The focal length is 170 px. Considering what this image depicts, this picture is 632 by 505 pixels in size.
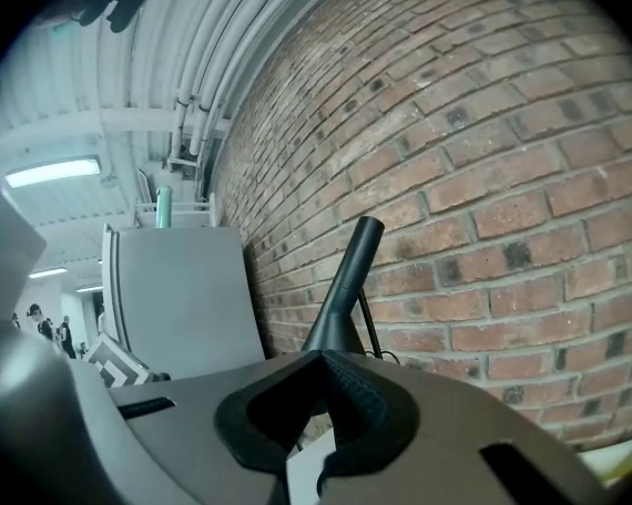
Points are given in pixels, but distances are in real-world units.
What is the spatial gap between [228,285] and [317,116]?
0.651m

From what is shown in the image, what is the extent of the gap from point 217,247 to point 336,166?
21.19 inches

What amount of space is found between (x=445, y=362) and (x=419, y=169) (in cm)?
33.9

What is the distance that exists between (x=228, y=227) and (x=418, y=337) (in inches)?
29.58

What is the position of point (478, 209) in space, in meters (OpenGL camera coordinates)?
(0.233, 0.067, -0.180)

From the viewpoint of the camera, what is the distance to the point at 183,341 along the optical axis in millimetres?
448

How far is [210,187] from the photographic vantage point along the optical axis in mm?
1735

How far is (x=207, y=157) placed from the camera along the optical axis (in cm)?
150.7

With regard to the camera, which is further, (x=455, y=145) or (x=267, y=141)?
(x=267, y=141)

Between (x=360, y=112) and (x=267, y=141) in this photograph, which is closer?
(x=360, y=112)

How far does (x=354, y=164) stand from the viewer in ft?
1.114

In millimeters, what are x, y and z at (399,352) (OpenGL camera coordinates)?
(165, -198, -275)

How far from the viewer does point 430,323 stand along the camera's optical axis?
235mm

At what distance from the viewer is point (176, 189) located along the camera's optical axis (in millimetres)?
1538

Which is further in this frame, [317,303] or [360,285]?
[317,303]

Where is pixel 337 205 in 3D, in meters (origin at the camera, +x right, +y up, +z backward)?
(0.049, 0.110, -0.382)

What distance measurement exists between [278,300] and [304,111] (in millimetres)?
663

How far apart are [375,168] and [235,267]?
0.609 metres

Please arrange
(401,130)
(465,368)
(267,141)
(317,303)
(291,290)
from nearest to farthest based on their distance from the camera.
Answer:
(465,368)
(401,130)
(317,303)
(291,290)
(267,141)

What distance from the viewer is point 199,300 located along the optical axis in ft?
1.733

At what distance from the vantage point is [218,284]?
0.594m

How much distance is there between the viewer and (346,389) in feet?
0.237

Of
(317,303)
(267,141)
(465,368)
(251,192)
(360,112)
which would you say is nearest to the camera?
(465,368)
